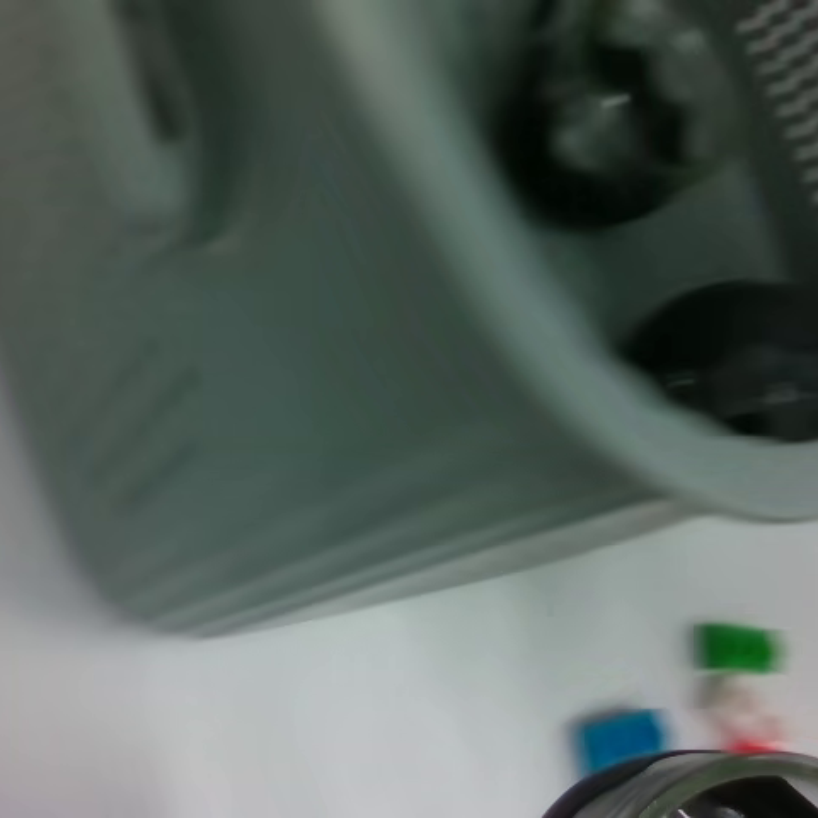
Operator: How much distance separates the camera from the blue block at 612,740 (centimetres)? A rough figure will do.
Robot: 33 cm
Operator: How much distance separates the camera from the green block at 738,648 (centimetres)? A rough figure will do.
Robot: 37 cm
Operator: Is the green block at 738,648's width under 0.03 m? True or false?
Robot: true
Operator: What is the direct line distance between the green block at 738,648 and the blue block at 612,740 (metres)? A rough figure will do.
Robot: 0.07 m
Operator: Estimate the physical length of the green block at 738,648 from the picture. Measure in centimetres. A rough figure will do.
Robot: 3 cm
